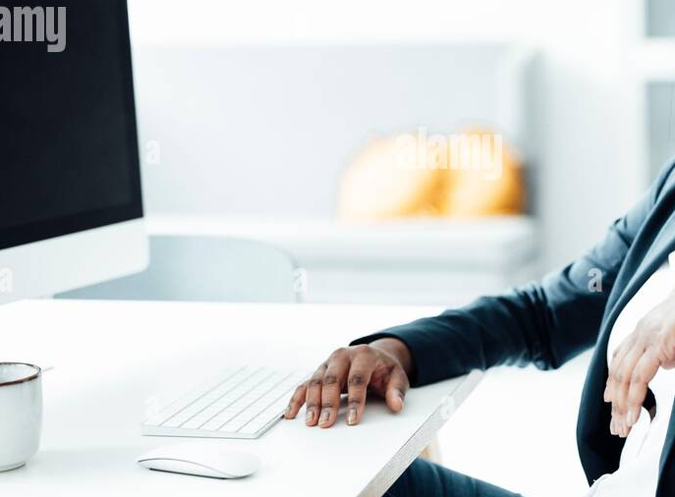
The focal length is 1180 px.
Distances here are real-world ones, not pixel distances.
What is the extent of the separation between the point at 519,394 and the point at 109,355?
2.58 metres

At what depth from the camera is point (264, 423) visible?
123 centimetres

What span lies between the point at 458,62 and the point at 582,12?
53cm

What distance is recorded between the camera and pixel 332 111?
4895 mm

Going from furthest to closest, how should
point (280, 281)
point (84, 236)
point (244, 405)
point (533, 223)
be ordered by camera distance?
1. point (533, 223)
2. point (280, 281)
3. point (84, 236)
4. point (244, 405)

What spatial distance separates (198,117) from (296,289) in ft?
10.2

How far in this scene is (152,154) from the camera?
5.14 meters

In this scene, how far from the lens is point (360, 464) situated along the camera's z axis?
1.12 metres

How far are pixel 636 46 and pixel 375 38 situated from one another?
3.45ft

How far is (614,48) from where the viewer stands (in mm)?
4542

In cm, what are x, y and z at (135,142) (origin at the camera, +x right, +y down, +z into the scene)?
(-28, -15, 168)

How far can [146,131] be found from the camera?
5121 mm

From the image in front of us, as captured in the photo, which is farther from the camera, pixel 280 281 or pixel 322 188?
pixel 322 188

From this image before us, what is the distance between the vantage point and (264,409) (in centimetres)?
128

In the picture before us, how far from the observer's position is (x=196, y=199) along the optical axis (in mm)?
5145

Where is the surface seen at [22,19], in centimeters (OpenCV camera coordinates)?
(-38, -28, 147)

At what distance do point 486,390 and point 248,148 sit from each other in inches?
62.9

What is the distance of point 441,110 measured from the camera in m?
4.76

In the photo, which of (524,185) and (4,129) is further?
(524,185)

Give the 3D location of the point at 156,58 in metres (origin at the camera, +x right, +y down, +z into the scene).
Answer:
(-0.76, -0.80, 5.05)

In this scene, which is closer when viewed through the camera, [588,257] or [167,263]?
[588,257]

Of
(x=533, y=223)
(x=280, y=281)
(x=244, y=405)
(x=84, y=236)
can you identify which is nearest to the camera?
(x=244, y=405)

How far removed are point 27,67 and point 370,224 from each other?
3.04m
